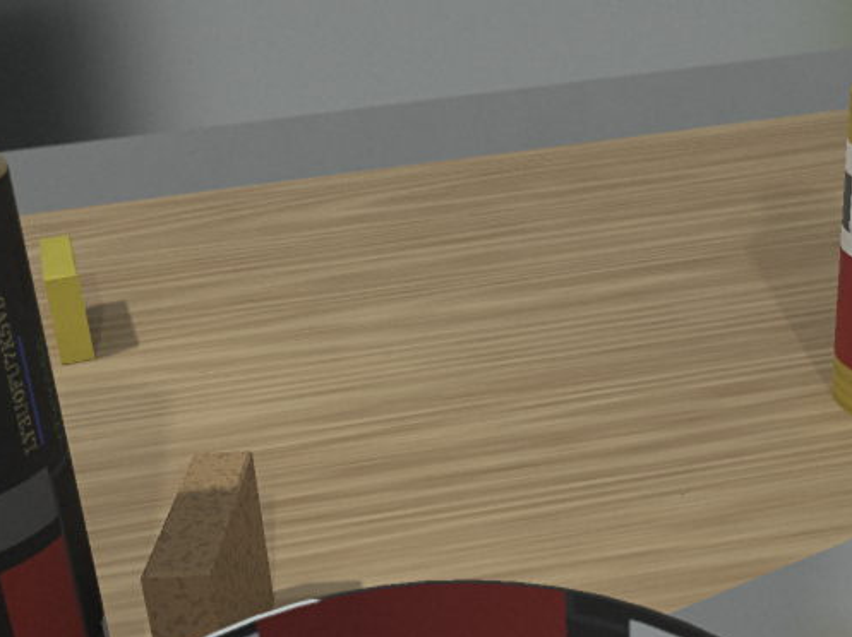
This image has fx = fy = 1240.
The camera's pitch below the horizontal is 20°.
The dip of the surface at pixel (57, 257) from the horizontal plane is 0°.
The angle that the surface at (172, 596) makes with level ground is 90°.
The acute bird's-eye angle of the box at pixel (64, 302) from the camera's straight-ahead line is 16°.
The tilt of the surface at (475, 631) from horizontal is 88°.
